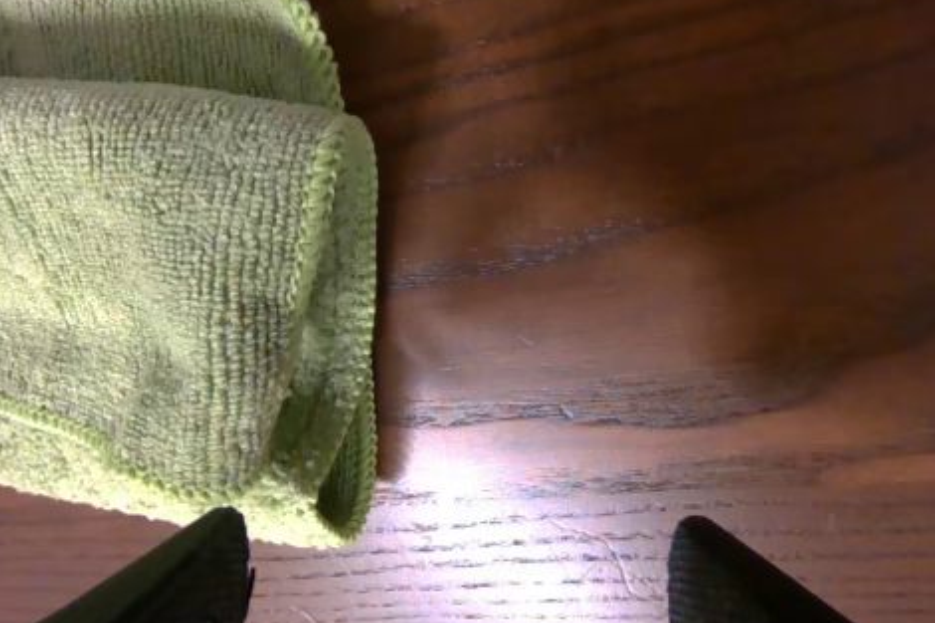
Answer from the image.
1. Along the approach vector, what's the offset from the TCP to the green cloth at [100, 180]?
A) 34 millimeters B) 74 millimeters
A) 34 millimeters
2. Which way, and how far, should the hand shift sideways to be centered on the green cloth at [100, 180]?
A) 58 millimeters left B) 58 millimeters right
A) 58 millimeters left
